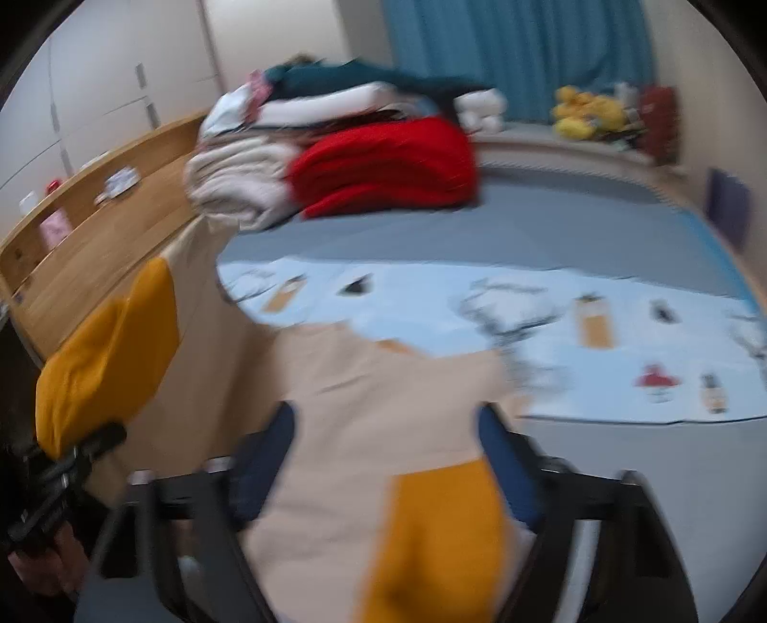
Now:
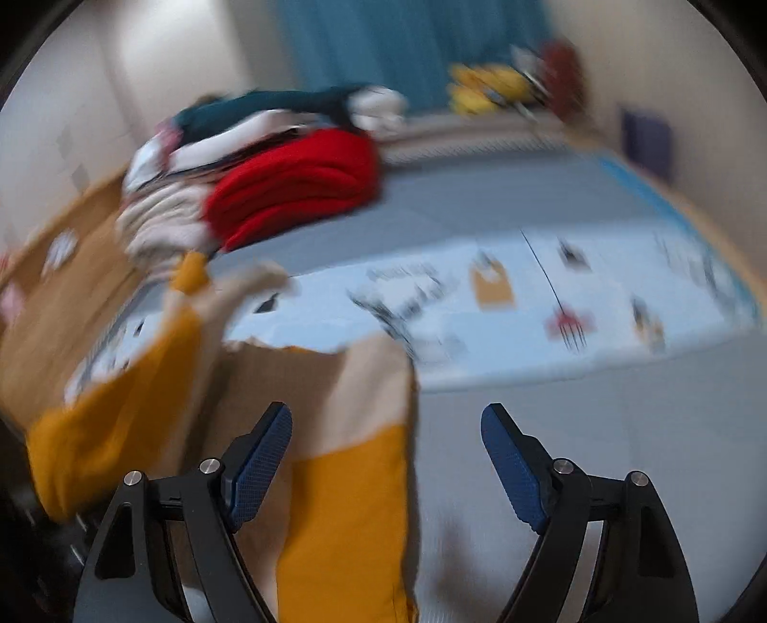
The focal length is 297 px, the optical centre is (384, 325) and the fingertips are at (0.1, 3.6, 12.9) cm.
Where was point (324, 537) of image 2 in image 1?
[425, 557]
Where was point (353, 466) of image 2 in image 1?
[461, 486]
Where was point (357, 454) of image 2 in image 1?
[466, 474]
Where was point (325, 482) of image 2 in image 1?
[430, 499]
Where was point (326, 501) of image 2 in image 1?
[430, 519]
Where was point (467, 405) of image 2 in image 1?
[568, 437]
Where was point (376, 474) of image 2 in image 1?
[485, 498]
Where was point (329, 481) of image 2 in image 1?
[434, 498]
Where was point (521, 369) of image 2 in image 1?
[616, 412]
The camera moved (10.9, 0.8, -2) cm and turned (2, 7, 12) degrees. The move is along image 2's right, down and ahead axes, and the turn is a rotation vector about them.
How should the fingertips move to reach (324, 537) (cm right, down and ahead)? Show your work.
Match in image 1: (425, 557)
Lens distortion: too large to triangulate
Depth by eye ≈ 22.1 cm
Right of the camera ≈ -5.6 cm
Down from the camera ≈ 19.9 cm
Offset = (right, down, depth) - fingertips = (-5.6, 19.9, 22.1) - (0.1, 3.6, 12.9) = (-5.7, 16.3, 9.2) cm
Between the fingers? no
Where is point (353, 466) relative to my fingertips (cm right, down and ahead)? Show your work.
Match in image 1: (461, 486)
Lens distortion: too large to triangulate
Depth by eye ≈ 27.6 cm
Right of the camera ≈ -3.2 cm
Down from the camera ≈ 14.4 cm
Offset = (right, down, depth) - fingertips = (-3.2, 14.4, 27.6) - (0.1, 3.6, 12.9) = (-3.3, 10.8, 14.7) cm
Between the fingers? no
